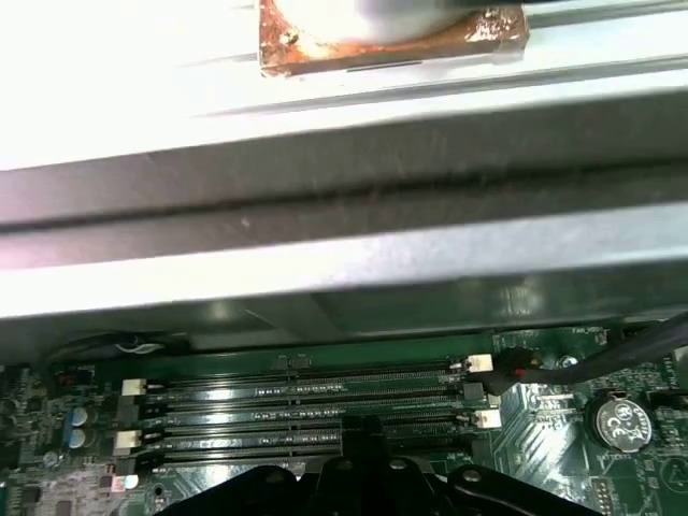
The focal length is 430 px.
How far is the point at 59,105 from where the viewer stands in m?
0.268

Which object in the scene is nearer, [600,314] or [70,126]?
[600,314]

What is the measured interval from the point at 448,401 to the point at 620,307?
77mm

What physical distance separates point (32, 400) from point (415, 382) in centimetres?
17.7

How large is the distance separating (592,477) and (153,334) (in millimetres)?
186

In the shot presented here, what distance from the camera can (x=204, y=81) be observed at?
26.1cm

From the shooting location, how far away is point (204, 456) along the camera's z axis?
7.13 inches

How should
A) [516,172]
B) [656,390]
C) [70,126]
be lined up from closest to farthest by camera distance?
[516,172] < [656,390] < [70,126]

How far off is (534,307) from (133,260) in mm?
148

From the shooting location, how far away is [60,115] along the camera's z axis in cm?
26.6

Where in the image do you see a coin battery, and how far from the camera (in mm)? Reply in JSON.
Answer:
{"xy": [622, 420], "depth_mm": 166}

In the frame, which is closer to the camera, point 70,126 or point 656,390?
point 656,390

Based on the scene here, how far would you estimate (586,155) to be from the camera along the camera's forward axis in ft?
0.145

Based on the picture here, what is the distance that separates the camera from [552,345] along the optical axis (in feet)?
0.596

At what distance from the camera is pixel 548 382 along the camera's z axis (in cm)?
14.3

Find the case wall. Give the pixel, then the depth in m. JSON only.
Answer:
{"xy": [345, 214], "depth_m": 0.046}

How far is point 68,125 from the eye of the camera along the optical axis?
0.864ft

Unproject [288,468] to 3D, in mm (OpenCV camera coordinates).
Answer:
(-23, 86, 177)

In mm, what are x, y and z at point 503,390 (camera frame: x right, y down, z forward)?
(61, 49, 161)
